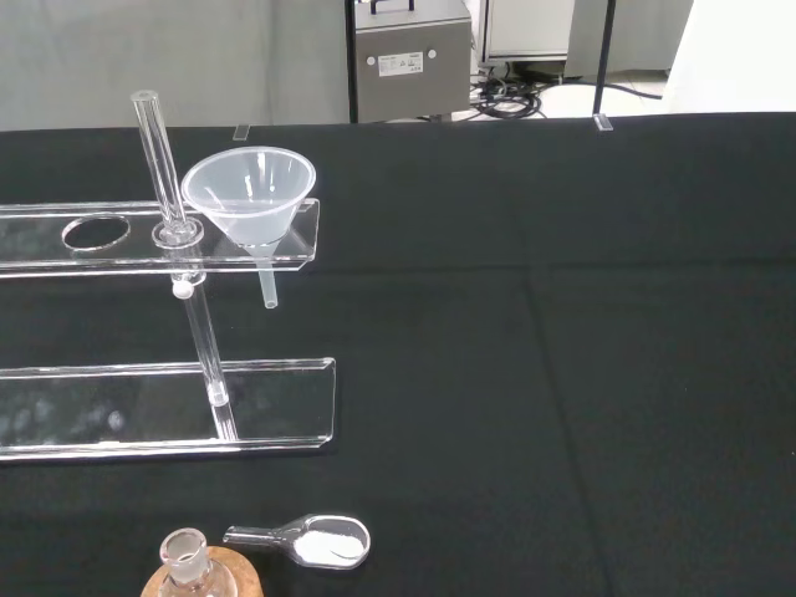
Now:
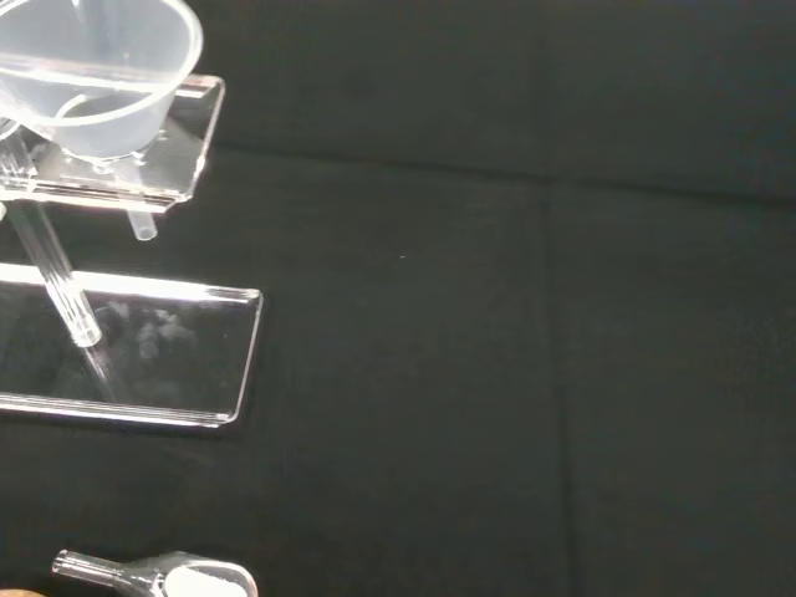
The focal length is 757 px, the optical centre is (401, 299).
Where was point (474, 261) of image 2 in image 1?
[482, 324]
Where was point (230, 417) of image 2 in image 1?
[328, 437]
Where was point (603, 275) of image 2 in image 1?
[577, 323]
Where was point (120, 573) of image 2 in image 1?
[273, 534]
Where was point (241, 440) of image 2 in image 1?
[337, 454]
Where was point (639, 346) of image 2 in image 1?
[610, 365]
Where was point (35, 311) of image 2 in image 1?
[182, 388]
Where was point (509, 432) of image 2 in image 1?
[526, 427]
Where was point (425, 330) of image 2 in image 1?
[455, 371]
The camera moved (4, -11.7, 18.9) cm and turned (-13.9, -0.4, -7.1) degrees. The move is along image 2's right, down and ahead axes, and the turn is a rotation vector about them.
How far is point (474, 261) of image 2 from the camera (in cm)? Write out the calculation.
Same point in image 1: (482, 324)
Lens distortion: small
Without the rotation = (482, 324) rotated by (13.9, 0.4, 7.1) degrees = (497, 149)
Parallax in y = 149 − 261 = -112 px
Pixels from centre = 149 − 299 = -150 px
Depth = (focal length × move down − pixels from centre × move ahead) ÷ parallax = (757 × (-11.7) − (-150) × 18.9) ÷ (-112) = (-8856.9 − (-2835)) ÷ (-112) = -6021.9 ÷ (-112) = 53.8 cm
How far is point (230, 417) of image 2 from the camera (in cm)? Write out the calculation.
Same point in image 1: (328, 437)
Lens distortion: small
Without the rotation = (328, 437) rotated by (13.9, 0.4, 7.1) degrees = (329, 243)
Parallax in y = 243 − 417 = -174 px
Pixels from centre = 243 − 299 = -56 px
Depth = (focal length × move down − pixels from centre × move ahead) ÷ parallax = (757 × (-11.7) − (-56) × 18.9) ÷ (-174) = (-8856.9 − (-1058.4)) ÷ (-174) = -7798.5 ÷ (-174) = 44.8 cm
